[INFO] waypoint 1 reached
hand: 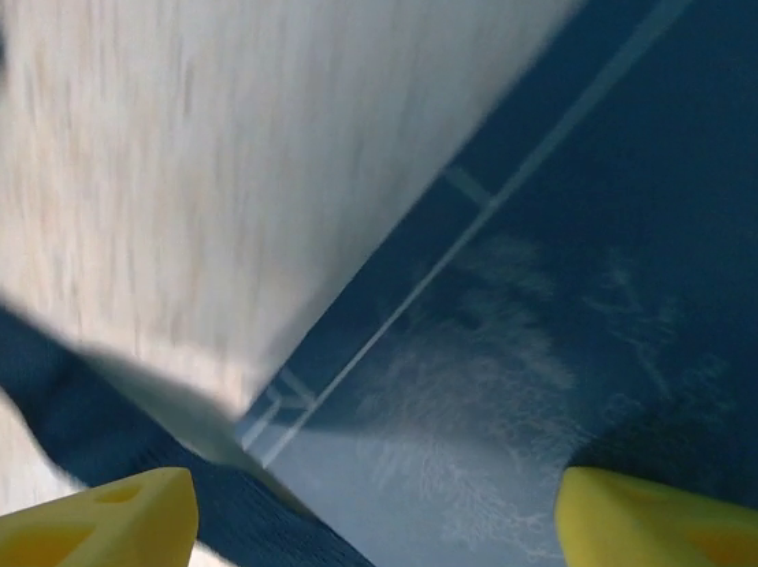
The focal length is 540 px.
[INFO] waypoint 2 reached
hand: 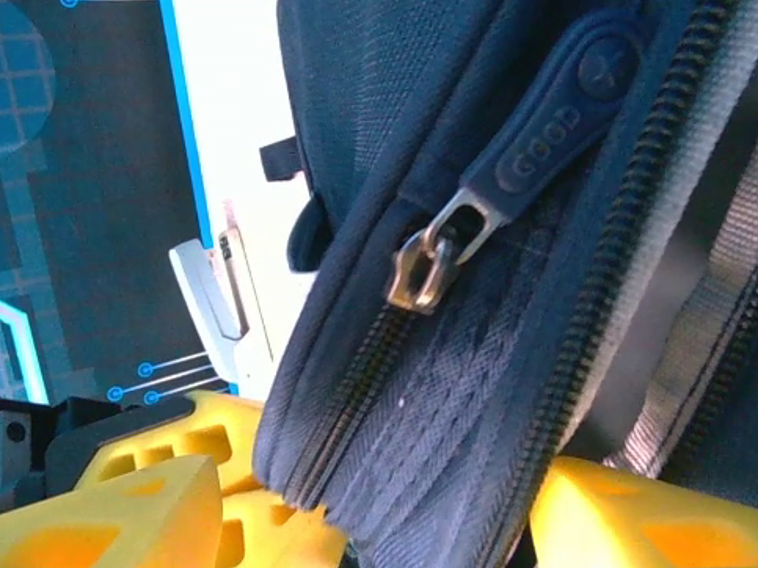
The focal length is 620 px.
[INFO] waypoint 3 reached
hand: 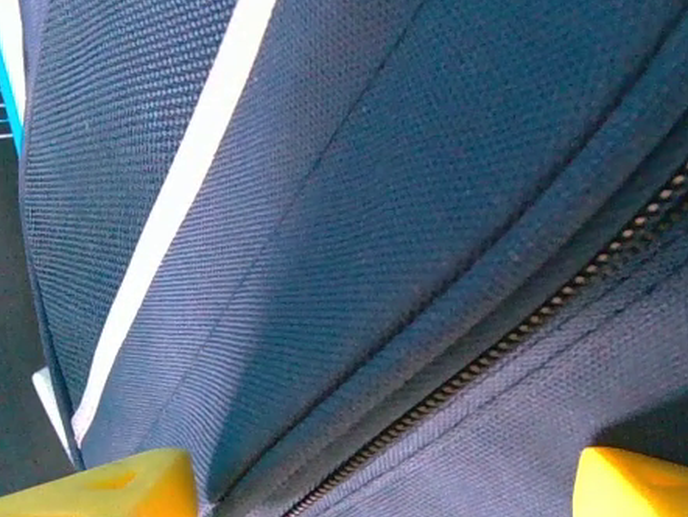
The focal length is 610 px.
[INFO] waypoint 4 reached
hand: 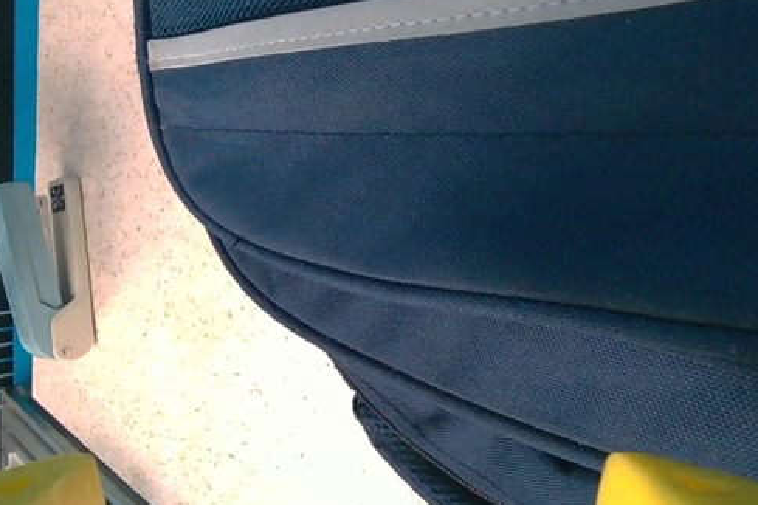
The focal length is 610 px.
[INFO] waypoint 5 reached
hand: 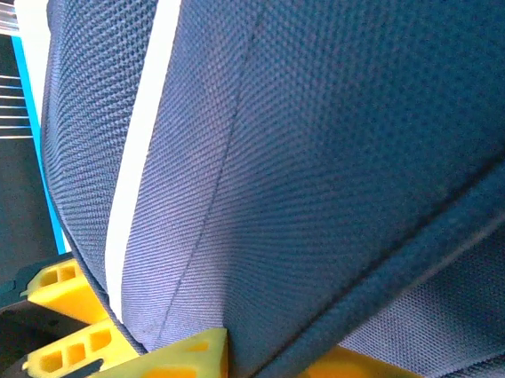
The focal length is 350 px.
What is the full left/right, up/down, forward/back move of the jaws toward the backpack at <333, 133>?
right by 0.4 in, up by 2.4 in and back by 0.7 in
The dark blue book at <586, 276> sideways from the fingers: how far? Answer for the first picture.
right by 1.2 in
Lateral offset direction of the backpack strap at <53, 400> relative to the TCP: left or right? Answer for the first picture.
left
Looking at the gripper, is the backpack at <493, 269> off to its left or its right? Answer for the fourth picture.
right
